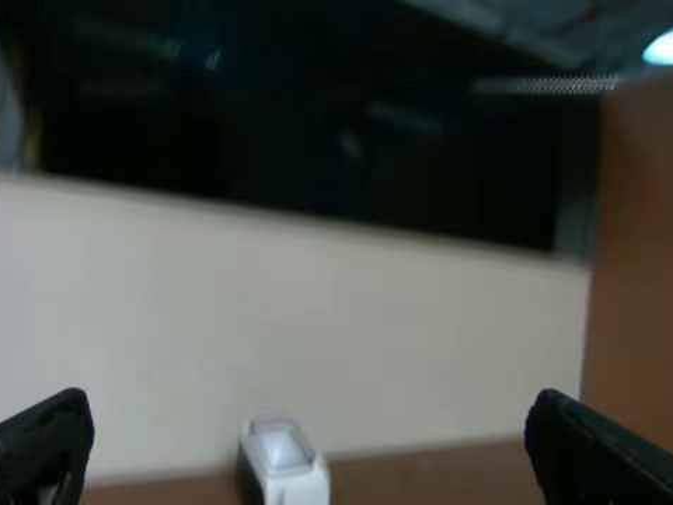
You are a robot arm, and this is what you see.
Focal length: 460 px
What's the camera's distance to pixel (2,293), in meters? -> The camera is 0.517 metres from pixel (2,293).
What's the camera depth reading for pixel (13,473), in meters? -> Roughly 0.068 metres.
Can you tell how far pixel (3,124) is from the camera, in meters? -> It's roughly 0.529 metres from the lens.
